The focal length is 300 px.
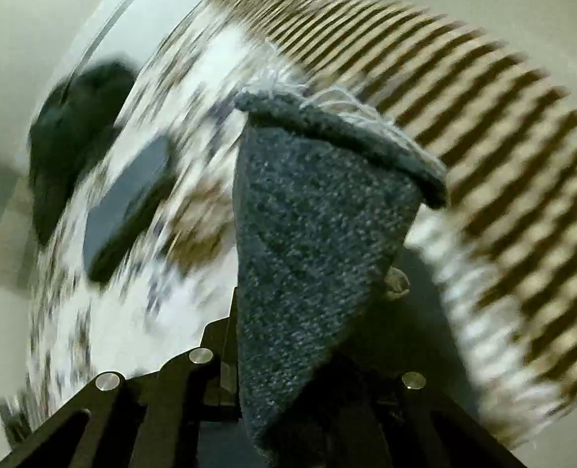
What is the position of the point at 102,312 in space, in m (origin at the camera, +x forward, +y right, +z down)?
(0.791, -0.569, 0.254)

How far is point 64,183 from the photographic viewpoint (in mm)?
1585

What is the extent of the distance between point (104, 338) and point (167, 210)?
0.434 meters

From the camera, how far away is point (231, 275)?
0.522m

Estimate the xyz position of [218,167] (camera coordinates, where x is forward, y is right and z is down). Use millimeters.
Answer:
(674, -159, -153)

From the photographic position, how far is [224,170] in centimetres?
65.4

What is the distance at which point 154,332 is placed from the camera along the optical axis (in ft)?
1.963

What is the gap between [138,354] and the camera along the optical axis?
0.605 metres

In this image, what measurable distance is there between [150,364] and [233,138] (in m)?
0.550

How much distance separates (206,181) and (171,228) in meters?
0.146

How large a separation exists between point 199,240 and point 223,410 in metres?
0.577

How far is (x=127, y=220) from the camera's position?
0.749 m

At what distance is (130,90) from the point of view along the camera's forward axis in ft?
5.701

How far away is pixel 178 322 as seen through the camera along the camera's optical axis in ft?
1.843

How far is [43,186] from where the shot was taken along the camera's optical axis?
1.567 metres

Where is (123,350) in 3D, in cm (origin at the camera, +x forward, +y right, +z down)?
(65.0, -41.1, 30.5)
